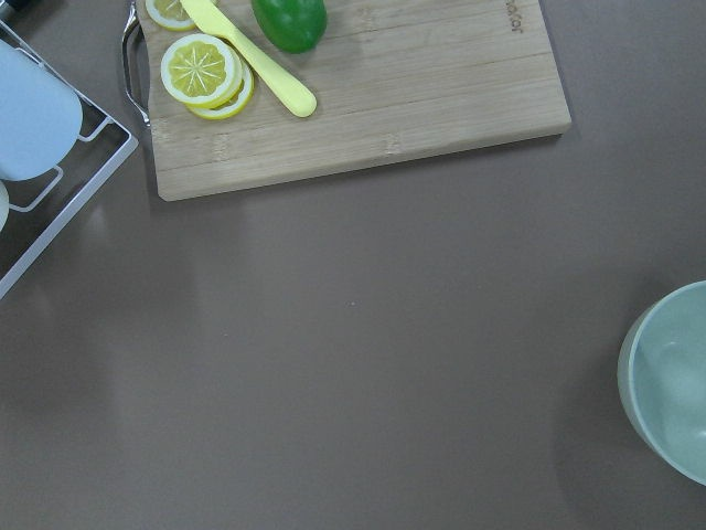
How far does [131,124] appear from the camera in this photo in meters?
0.417

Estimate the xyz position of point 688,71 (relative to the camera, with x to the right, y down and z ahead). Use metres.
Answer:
(0.278, -0.163, 0.423)

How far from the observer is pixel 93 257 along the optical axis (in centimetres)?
39.9

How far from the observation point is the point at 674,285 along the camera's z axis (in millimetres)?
393

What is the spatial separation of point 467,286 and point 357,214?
3.98 inches

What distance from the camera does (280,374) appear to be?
38.3 centimetres

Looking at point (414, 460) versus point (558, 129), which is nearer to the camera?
point (414, 460)

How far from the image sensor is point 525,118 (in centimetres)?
40.1

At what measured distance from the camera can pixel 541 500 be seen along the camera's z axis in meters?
0.367

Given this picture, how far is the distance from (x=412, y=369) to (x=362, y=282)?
75mm

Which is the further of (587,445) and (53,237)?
(53,237)

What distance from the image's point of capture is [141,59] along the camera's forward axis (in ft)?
1.398

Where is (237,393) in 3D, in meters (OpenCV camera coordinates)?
(-0.086, 0.093, 0.381)

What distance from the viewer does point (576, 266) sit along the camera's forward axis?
0.396 m

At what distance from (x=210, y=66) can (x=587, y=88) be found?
0.994ft

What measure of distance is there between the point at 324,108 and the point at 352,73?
37 mm

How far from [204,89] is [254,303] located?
16.5 cm

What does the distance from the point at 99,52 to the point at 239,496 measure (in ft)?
1.223

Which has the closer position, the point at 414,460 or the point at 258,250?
the point at 414,460

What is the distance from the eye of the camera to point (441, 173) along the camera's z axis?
40.9 centimetres

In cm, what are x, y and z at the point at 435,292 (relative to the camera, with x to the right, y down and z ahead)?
(6.3, 1.8, 39.3)
